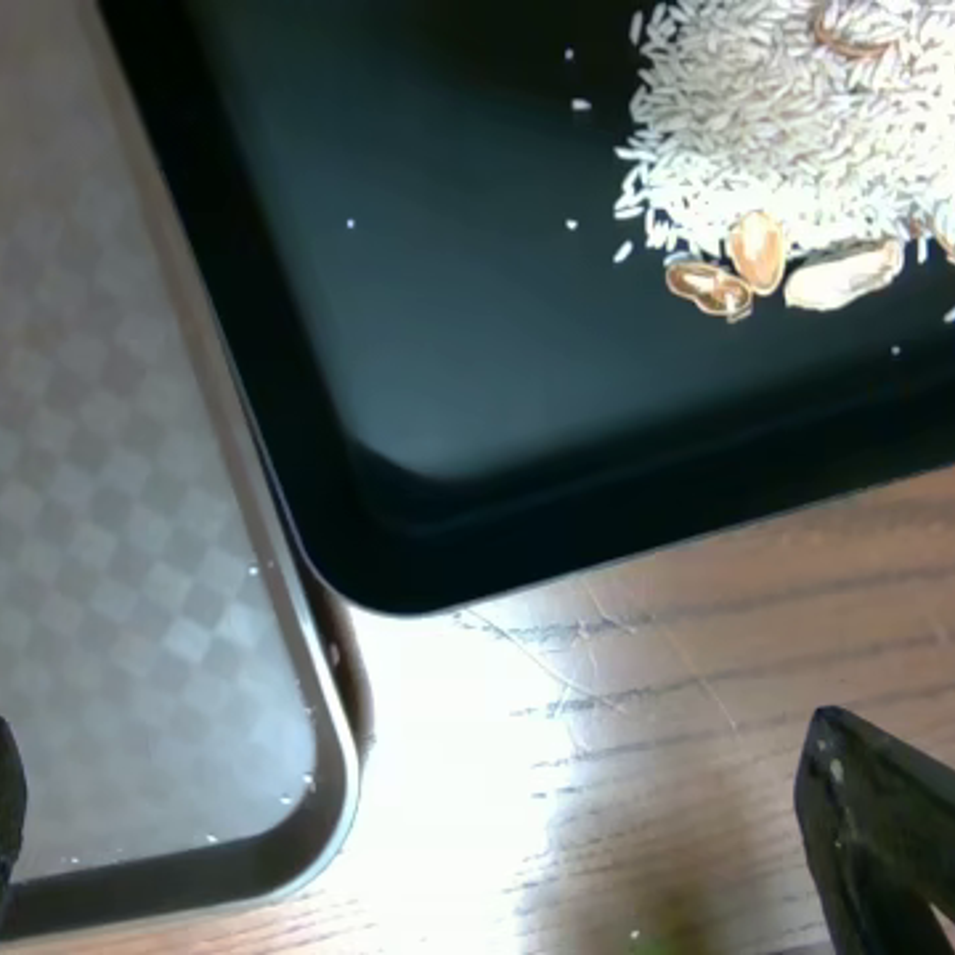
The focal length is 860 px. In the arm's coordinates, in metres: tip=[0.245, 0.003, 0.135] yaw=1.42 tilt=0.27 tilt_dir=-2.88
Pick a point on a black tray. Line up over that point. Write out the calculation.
Black tray: at (521, 420)
Going straight down, the gripper lands at: (453, 504)
Offset right in the image ≈ 0.018 m
Offset up in the image ≈ 0.023 m
Image right, in the arm's axes = (cos(yaw), sin(yaw)) = (cos(1.42), sin(1.42)) = (0.150, 0.989)
Image up, in the arm's axes = (-sin(yaw), cos(yaw)) = (-0.989, 0.150)
Move = offset right × image right + offset up × image up = 0.018 × (0.150, 0.989) + 0.023 × (-0.989, 0.150) = (-0.020, 0.021) m
Target = tip + move = (0.245, 0.003) + (-0.020, 0.021) = (0.225, 0.024) m
Length of the move = √((-0.020)² + 0.021²) = 0.029 m
Already lined up (within 0.02 m)? 0.029 ≥ 0.02, so no
